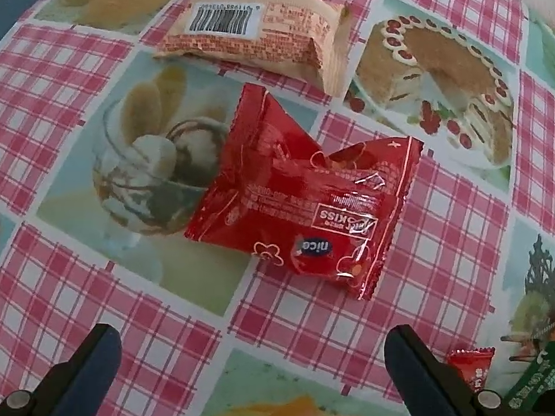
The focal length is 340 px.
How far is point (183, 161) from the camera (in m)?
0.163
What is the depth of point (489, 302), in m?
0.147
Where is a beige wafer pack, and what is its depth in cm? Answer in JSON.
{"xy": [294, 34], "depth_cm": 14.3}
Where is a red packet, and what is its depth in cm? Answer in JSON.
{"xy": [306, 211], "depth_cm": 12.0}
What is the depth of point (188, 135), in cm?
16.6
